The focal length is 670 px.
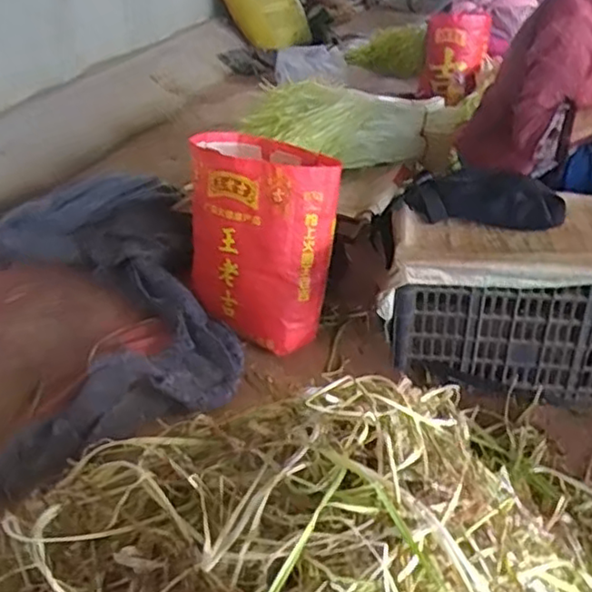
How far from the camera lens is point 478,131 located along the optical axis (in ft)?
5.276

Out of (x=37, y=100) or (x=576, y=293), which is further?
(x=37, y=100)

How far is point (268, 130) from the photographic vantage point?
1714mm

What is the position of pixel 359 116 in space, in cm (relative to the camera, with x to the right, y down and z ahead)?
(17.1, -48.6, 181.3)

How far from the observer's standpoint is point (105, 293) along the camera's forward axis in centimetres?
163.1

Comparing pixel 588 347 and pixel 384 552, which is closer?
pixel 384 552

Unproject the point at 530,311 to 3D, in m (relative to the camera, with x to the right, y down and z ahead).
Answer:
(0.429, 0.029, 1.208)

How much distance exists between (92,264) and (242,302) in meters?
0.501

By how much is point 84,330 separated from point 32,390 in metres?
0.328

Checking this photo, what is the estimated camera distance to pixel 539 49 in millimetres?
1414

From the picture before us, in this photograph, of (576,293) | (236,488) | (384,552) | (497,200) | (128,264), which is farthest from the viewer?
(128,264)

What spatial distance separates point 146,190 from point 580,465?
1.184 meters

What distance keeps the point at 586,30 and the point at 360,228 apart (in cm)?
63.0

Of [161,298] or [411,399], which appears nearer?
[411,399]

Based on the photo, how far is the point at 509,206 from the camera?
1344 millimetres

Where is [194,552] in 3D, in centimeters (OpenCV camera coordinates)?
(-9.3, 23.5, 60.8)

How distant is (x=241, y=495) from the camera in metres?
0.639

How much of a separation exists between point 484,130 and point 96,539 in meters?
1.287

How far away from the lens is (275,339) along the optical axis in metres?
1.396

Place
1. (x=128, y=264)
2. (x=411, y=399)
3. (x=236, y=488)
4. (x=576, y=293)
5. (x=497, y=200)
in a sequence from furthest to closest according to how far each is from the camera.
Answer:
1. (x=128, y=264)
2. (x=497, y=200)
3. (x=576, y=293)
4. (x=411, y=399)
5. (x=236, y=488)

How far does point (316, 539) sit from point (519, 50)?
1.297 meters

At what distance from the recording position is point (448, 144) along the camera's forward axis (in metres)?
1.857

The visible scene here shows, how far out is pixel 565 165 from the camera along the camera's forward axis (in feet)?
5.057
